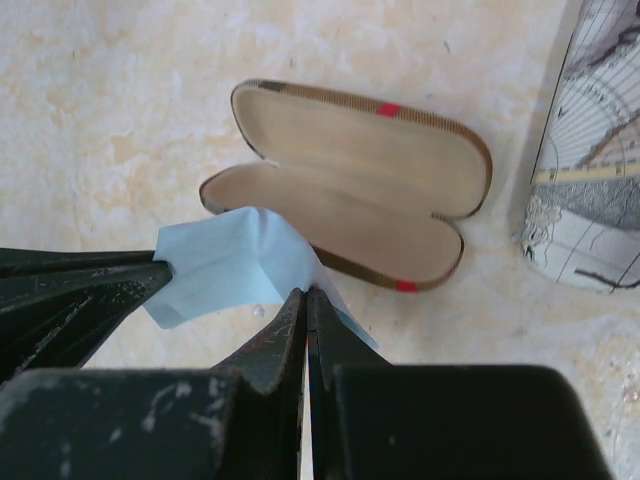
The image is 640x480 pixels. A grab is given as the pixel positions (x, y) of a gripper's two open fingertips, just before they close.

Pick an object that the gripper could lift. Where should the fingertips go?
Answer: [[339, 166], [369, 77]]

